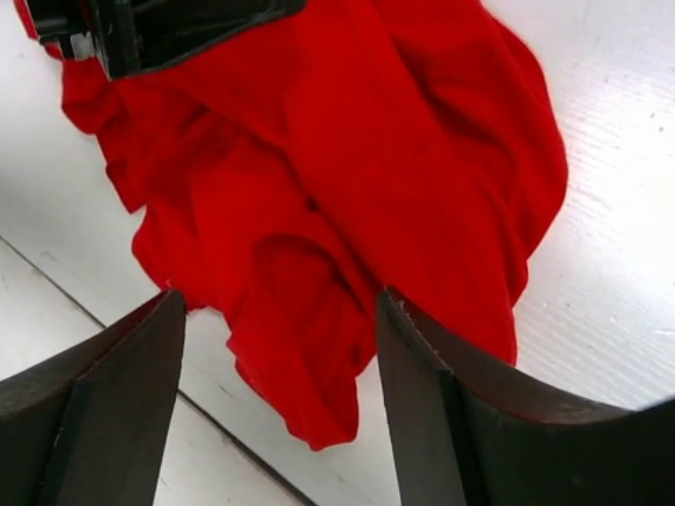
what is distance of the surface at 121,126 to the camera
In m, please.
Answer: 0.336 meters
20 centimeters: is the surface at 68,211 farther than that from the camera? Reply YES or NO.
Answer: YES
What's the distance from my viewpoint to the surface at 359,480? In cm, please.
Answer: 28.7 centimeters
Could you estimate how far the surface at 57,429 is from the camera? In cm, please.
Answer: 7.3 centimeters
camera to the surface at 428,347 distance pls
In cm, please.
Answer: 10.3 centimeters
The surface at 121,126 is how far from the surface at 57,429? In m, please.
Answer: 0.300 meters
